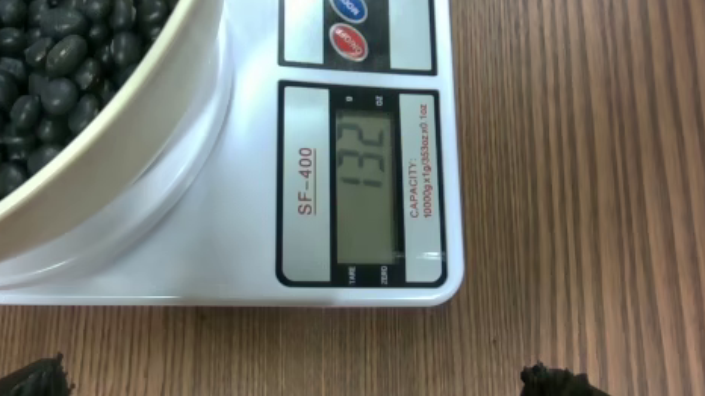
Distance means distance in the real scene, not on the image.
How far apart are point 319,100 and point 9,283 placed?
0.358ft

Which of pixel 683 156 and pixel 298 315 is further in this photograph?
pixel 683 156

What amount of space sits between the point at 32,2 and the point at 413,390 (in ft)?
0.541

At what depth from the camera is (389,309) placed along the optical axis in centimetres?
17.4

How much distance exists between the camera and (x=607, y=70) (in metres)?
0.203

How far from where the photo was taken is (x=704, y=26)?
0.211 metres

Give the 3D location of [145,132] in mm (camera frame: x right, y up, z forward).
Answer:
(-37, 12, 86)

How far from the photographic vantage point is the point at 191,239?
0.485 ft

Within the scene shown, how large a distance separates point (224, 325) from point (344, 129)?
0.259 ft

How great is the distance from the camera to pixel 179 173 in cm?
14.1

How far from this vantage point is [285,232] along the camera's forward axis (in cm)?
15.3

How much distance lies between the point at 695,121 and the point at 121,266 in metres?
0.216

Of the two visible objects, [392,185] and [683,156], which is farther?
[683,156]

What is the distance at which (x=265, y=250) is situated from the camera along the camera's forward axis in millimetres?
151

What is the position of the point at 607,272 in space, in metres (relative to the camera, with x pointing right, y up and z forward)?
(0.092, -0.027, 0.185)

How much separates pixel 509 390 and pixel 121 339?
0.445 ft

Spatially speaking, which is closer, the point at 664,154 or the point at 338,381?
the point at 338,381

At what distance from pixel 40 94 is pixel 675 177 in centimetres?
21.6

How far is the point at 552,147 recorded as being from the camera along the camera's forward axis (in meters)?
0.193

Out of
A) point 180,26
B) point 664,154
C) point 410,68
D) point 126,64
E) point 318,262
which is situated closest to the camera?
point 180,26

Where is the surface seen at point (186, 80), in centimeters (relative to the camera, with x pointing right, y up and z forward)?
(-3.2, 2.3, 9.3)

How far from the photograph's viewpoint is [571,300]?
182mm

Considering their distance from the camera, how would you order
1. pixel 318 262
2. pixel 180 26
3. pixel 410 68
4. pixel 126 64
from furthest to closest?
1. pixel 410 68
2. pixel 318 262
3. pixel 126 64
4. pixel 180 26
